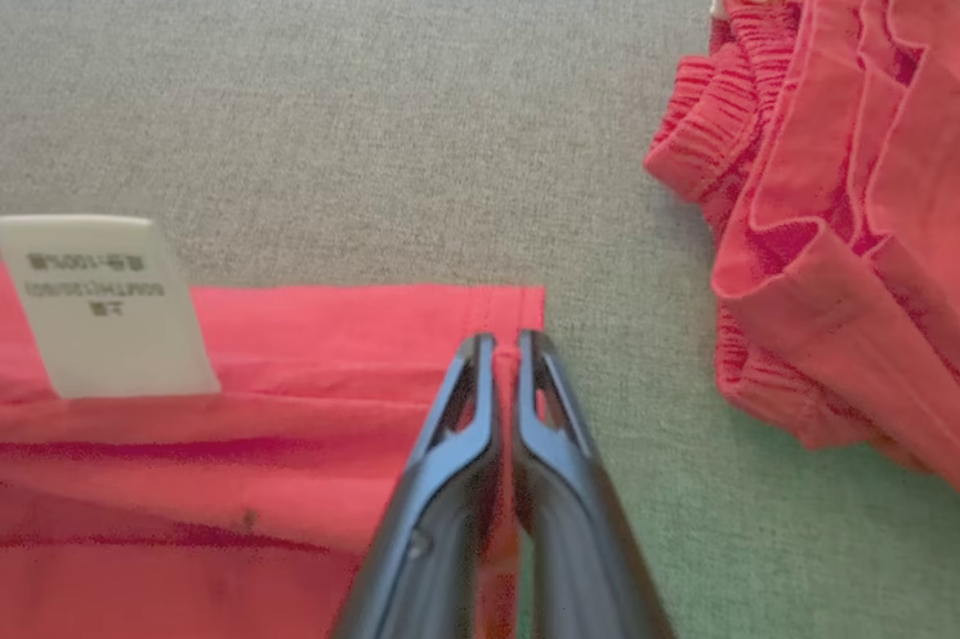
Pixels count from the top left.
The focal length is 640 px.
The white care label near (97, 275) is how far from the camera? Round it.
9 centimeters

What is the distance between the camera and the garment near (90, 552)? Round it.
14 centimeters

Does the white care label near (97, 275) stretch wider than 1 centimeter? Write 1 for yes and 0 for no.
1

